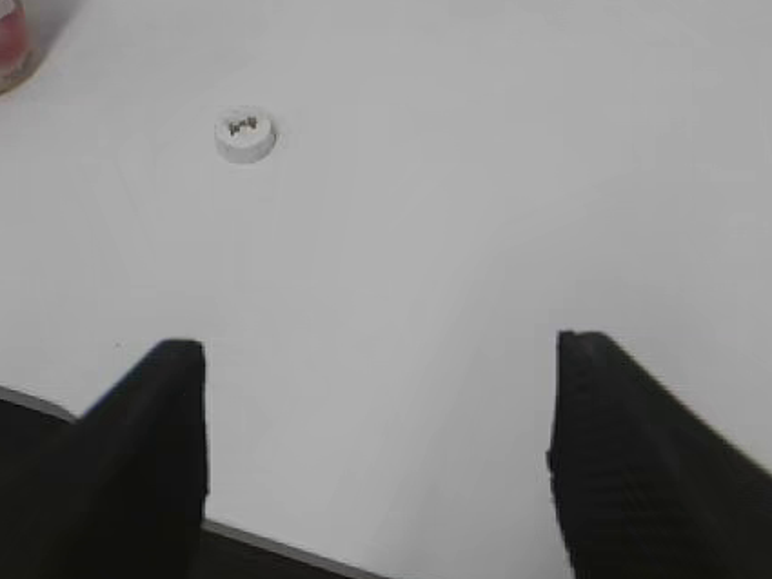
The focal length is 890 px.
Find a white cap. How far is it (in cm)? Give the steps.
Location: (246, 133)
Edges: (217, 137), (275, 137)
Span in the image = 275 − 217 = 58 px
Physical span ≈ 2.8 cm
Distance from the camera = focal length × physical span ÷ span in the image = 890 × 2.8 ÷ 58 = 43.0 cm
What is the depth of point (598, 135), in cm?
45.4
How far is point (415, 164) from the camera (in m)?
0.440
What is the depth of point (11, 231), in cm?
41.0
